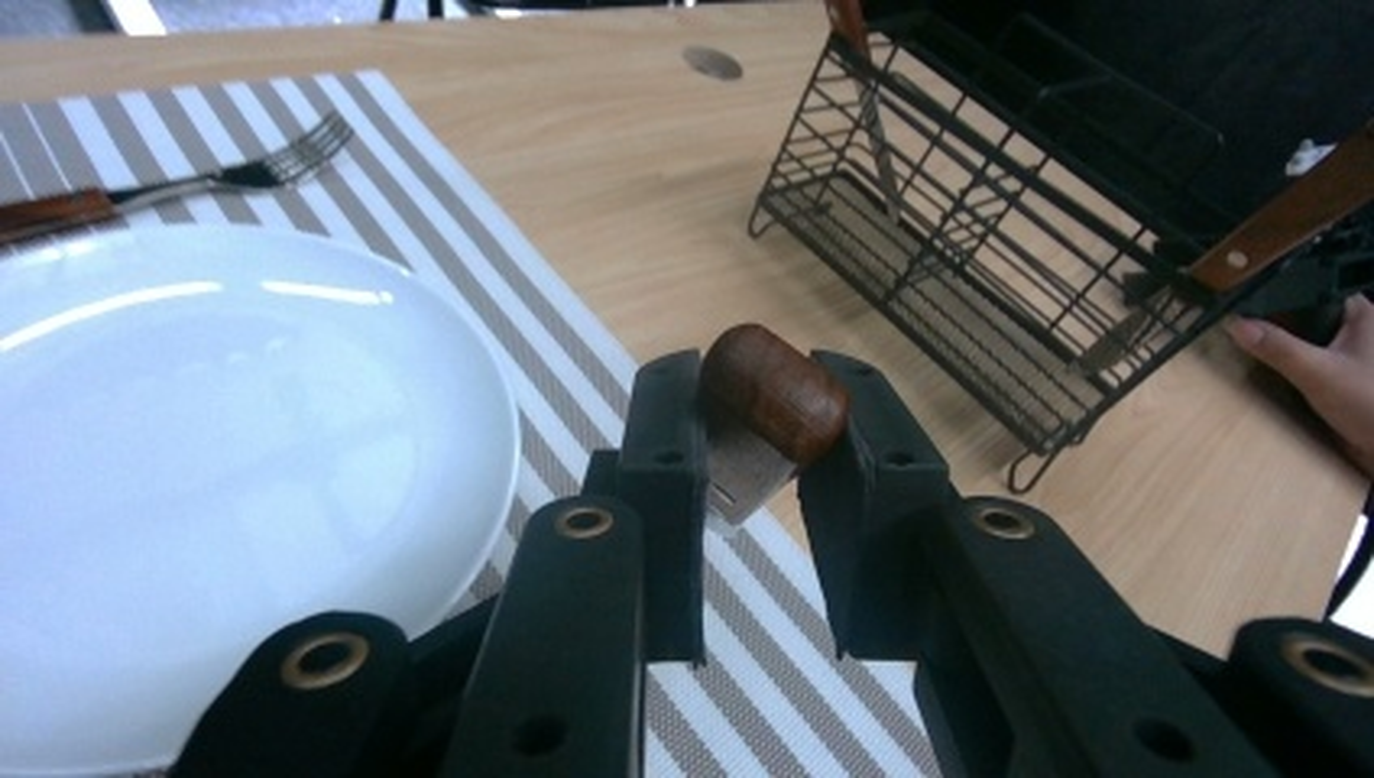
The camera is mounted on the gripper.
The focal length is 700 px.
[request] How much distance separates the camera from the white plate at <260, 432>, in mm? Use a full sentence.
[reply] The white plate at <260, 432> appears at a camera distance of 248 mm.
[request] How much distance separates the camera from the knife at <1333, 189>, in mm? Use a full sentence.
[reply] The knife at <1333, 189> appears at a camera distance of 198 mm.
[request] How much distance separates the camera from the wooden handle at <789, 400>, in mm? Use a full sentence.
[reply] The wooden handle at <789, 400> appears at a camera distance of 87 mm.
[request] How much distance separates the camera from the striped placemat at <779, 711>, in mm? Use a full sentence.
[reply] The striped placemat at <779, 711> appears at a camera distance of 241 mm.
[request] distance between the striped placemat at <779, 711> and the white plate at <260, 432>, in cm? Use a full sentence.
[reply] The segment joining the striped placemat at <779, 711> and the white plate at <260, 432> has a length of 20.7 cm.
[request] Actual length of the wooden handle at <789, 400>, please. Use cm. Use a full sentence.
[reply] The longest measurement of the wooden handle at <789, 400> is around 1.9 cm.
